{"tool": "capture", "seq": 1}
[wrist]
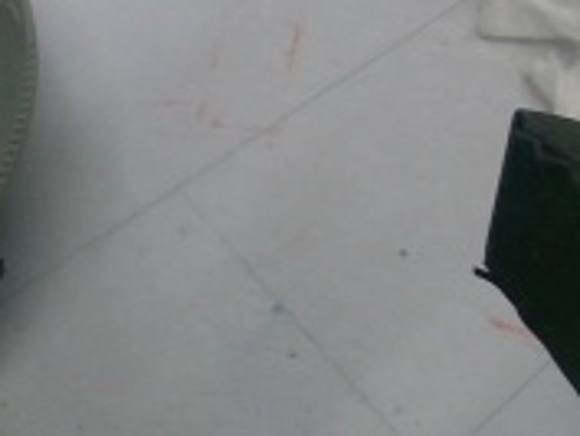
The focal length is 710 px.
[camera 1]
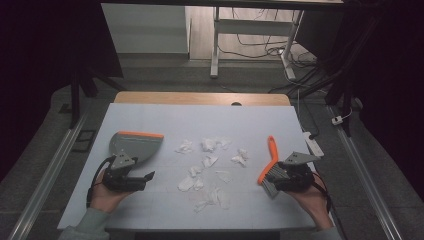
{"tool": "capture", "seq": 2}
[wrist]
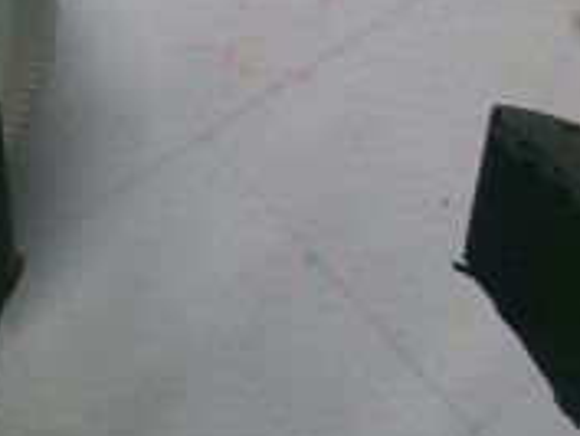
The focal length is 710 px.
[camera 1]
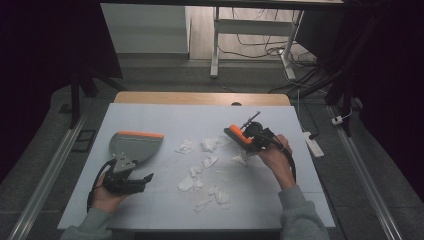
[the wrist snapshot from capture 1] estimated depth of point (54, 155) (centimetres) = 19.1
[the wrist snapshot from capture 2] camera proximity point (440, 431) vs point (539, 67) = point (440, 431)
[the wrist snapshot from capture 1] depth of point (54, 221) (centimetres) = 18.1
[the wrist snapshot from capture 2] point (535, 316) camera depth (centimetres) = 10.0
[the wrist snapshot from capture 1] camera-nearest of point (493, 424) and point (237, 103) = point (493, 424)
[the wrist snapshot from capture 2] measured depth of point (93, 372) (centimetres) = 15.1
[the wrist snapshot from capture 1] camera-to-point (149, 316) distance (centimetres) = 17.2
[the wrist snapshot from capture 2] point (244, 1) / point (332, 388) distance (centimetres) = 11.2
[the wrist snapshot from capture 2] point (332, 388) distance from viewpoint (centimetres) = 15.5
